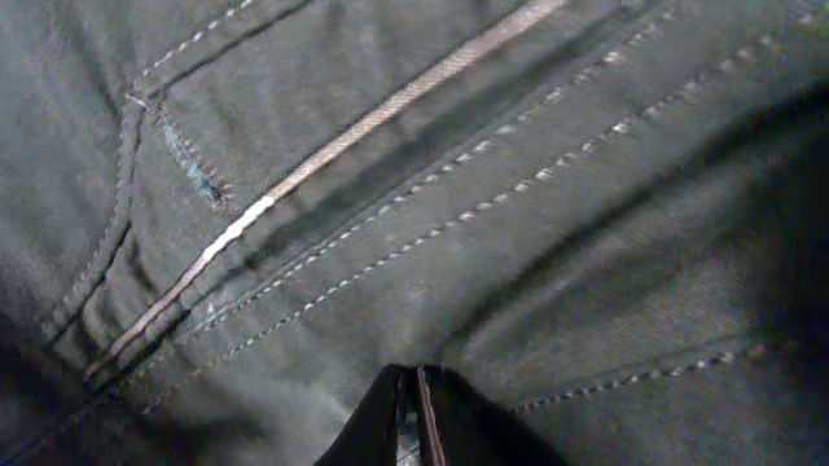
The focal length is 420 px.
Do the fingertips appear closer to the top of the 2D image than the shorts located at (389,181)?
no
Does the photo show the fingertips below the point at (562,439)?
no
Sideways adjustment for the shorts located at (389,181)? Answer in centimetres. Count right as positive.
-0.5
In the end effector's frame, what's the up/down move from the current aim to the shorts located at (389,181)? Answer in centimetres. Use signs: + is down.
-4.3
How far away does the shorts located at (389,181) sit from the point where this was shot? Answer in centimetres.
9.1
